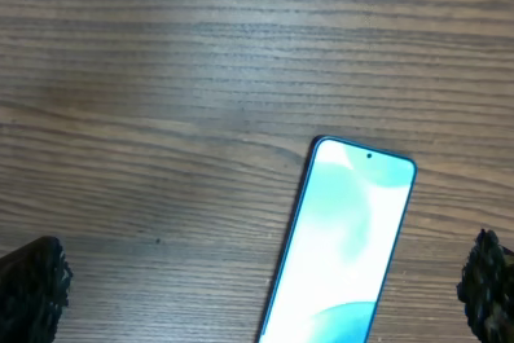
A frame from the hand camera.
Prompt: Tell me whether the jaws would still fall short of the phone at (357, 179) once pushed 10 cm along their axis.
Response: yes

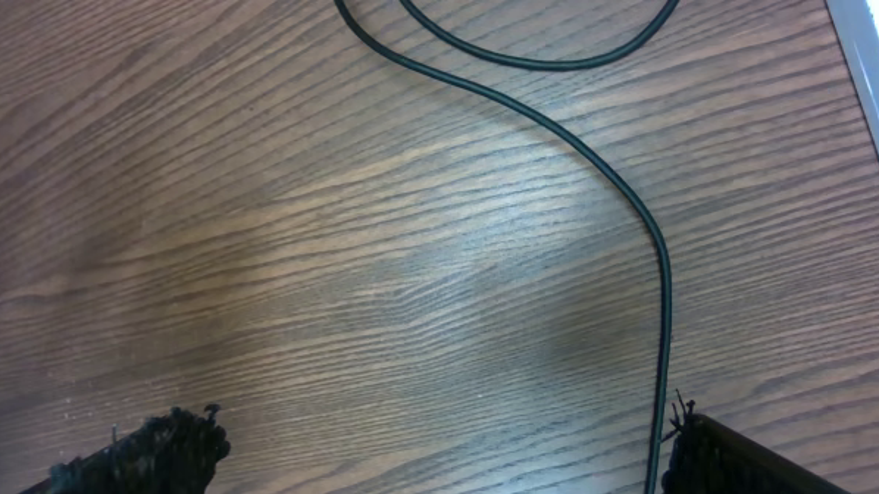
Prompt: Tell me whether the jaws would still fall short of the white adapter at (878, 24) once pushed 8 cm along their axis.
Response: yes

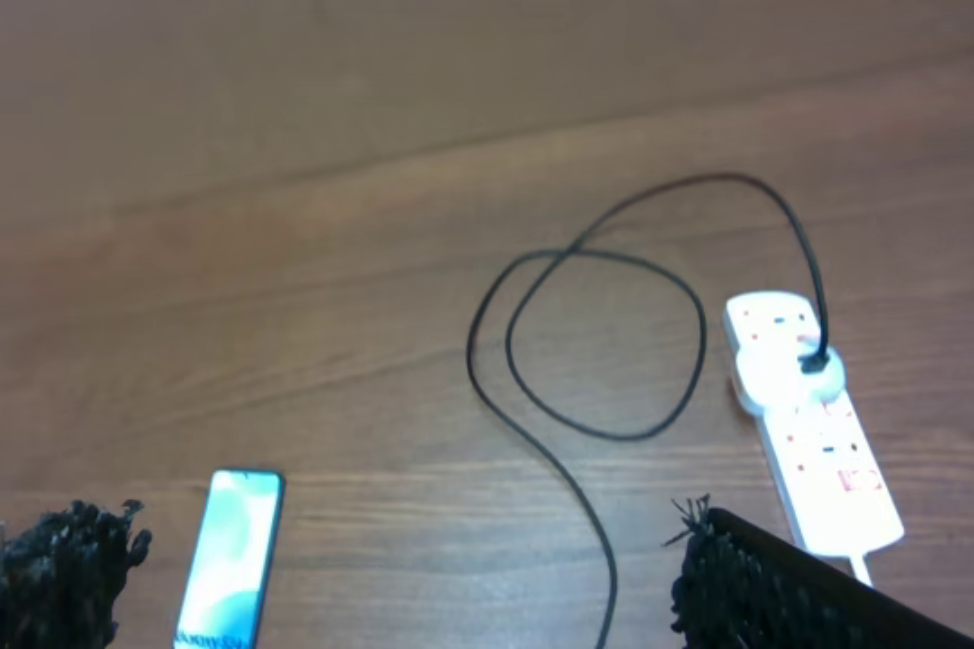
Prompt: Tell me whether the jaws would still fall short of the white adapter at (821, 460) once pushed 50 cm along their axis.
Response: no

